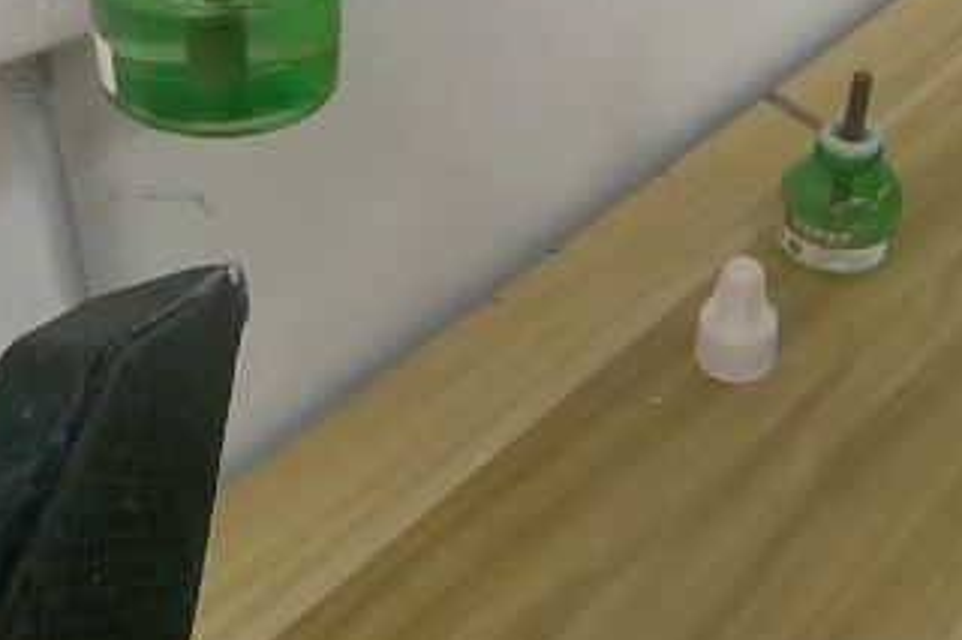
**Image-space vertical direction needed to move the bottle onto the small white cap seen at (738,338): up or down?**
Down.

**width of the small white cap seen at (738,338) less than 0.06 metres?**
Yes.

